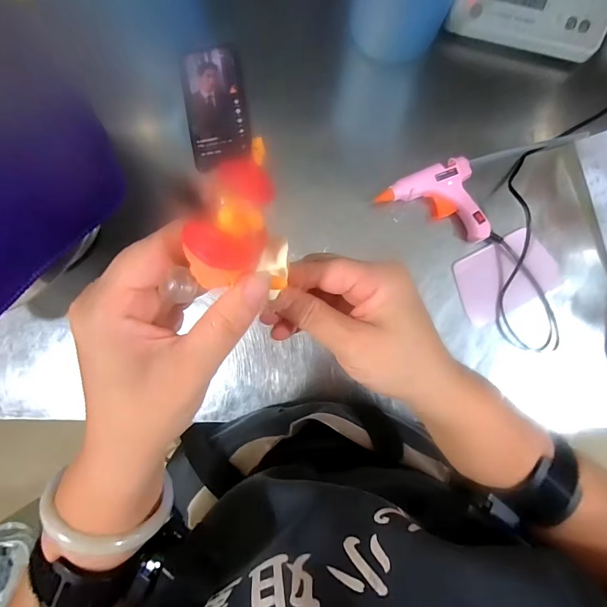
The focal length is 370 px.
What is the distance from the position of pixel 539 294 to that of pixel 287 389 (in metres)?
0.337

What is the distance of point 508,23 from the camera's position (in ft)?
1.539

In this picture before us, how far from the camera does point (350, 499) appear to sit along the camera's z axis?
23.6cm

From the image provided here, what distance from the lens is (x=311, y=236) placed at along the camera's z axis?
467 mm

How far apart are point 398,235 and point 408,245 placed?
0.059 ft

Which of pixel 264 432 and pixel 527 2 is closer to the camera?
pixel 264 432

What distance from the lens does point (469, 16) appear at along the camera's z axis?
471 mm

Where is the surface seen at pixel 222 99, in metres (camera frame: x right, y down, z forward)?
(-0.104, -0.261, 0.479)

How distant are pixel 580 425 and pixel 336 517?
44.1 centimetres

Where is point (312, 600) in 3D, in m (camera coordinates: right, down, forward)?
(0.004, 0.142, 0.179)

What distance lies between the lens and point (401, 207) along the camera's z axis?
476 millimetres

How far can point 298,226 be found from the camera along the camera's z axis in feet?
1.519

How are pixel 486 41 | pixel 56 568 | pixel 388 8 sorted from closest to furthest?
1. pixel 56 568
2. pixel 388 8
3. pixel 486 41

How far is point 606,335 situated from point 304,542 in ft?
1.581

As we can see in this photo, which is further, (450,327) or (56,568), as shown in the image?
(450,327)

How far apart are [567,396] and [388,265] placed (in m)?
0.436

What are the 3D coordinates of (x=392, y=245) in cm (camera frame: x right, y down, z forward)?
(11.4, -7.4, 47.8)

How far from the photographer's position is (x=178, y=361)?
16.2 cm

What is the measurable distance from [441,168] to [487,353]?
23.8 centimetres

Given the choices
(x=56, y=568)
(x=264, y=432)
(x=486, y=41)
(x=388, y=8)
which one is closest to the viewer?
(x=56, y=568)

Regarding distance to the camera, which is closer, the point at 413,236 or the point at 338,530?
the point at 338,530

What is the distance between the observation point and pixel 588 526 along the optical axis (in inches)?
8.89

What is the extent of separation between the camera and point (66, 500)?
0.184 metres
